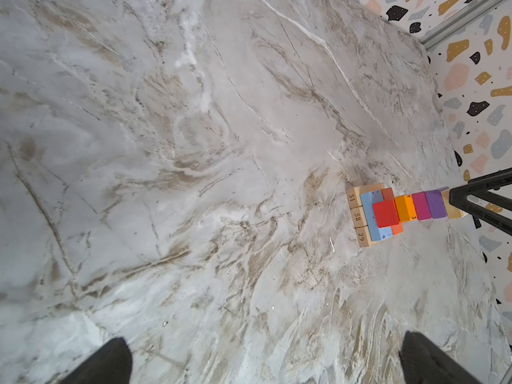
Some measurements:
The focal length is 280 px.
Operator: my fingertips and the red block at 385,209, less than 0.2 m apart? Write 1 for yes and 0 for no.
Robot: 0
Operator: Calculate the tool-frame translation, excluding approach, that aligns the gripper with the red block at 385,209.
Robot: right by 0.148 m and down by 0.083 m
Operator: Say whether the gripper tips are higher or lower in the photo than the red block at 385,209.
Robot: lower
